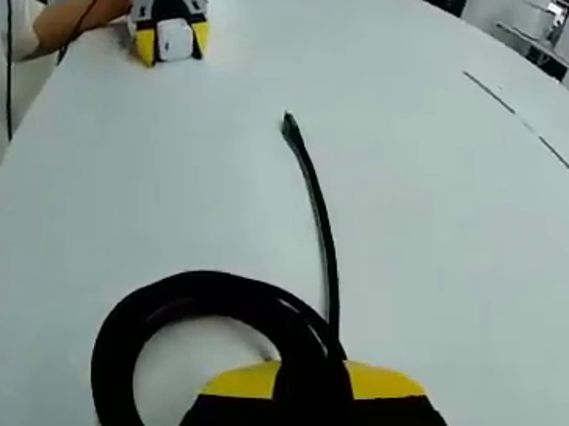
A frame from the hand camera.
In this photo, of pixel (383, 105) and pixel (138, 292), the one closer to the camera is pixel (138, 292).
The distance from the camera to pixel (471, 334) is 139 mm.
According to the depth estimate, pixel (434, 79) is 380 mm from the camera.
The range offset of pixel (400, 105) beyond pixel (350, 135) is 54 mm.
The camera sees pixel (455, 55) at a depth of 513 mm.
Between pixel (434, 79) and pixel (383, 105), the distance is 158 mm.
